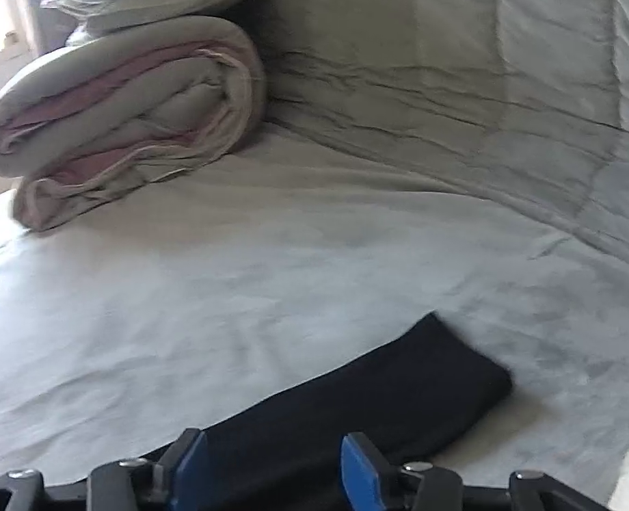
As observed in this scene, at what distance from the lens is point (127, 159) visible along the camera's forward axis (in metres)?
0.794

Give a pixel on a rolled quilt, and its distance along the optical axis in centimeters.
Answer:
(126, 125), 79.7 centimeters

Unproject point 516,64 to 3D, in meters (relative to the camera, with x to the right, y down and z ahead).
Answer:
(0.200, -0.192, 0.450)

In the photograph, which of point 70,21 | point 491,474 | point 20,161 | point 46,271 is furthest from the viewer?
point 70,21

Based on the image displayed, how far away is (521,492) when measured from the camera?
0.254 ft

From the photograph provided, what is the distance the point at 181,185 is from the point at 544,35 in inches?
21.52

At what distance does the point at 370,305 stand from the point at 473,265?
87mm

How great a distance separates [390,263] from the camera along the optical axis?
41.2 centimetres

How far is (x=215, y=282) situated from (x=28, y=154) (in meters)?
0.507

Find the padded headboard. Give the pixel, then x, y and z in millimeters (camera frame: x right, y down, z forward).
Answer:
(577, 22), at (234, -211, 374)

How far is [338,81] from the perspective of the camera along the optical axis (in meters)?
0.737

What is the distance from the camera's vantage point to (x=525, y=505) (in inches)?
2.86

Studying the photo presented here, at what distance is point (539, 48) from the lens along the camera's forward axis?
419mm

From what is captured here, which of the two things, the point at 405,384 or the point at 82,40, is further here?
the point at 82,40

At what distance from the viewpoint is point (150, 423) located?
32.1 centimetres

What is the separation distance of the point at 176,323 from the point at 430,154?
32.1 centimetres

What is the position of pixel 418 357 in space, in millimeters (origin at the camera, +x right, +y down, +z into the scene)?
(66, 63, 315)

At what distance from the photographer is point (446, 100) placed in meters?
0.546

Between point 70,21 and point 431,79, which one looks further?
point 70,21
